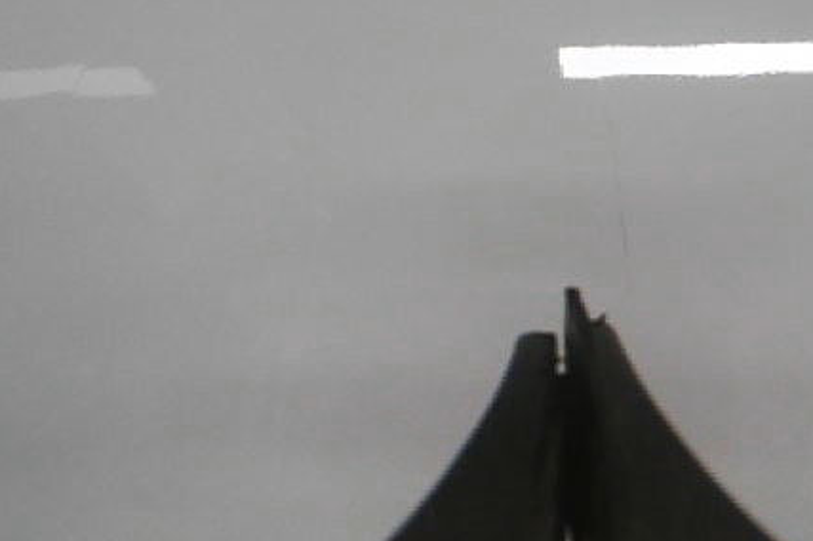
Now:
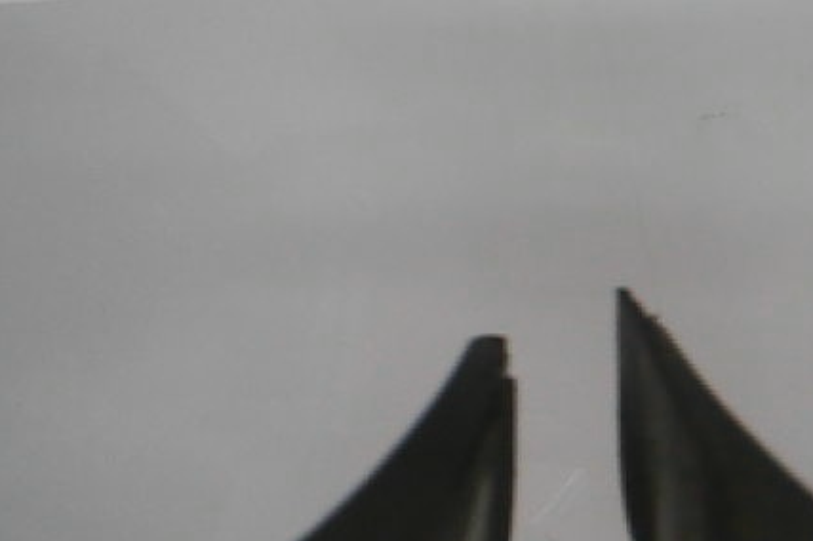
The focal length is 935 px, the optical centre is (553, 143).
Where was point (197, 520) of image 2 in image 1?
[69, 429]
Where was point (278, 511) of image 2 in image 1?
[166, 414]
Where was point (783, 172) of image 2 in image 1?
[744, 4]
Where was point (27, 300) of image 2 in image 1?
out of view
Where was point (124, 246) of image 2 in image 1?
[14, 107]
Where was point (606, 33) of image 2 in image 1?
out of view
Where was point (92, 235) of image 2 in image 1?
out of view
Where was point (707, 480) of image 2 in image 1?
on the gripper
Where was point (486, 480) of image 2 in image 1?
on the gripper
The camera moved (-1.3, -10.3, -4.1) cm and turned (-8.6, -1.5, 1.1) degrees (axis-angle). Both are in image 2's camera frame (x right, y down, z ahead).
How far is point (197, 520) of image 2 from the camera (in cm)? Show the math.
Match in image 1: (69, 429)
Lens distortion: small
With the camera's turn undone = (69, 429) rotated by (8.6, 1.5, -1.1) degrees = (119, 287)
Disparity in y = 287 − 520 = -233 px
Pixels from centre = 287 − 143 = 144 px
Depth = (focal length × move down − pixels from centre × move ahead) / disparity = (935 × (-10.3) − 144 × (-4.1)) / (-233) = (-9630.5 − (-590.4)) / (-233) = -9040.1 / (-233) = 38.8 cm
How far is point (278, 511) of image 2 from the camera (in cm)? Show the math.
Match in image 1: (166, 414)
Lens distortion: small
With the camera's turn undone = (166, 414) rotated by (8.6, 1.5, -1.1) degrees = (210, 272)
Disparity in y = 272 − 511 = -239 px
Pixels from centre = 272 − 143 = 129 px
Depth = (focal length × move down − pixels from centre × move ahead) / disparity = (935 × (-10.3) − 129 × (-4.1)) / (-239) = (-9630.5 − (-528.9)) / (-239) = -9101.6 / (-239) = 38.1 cm
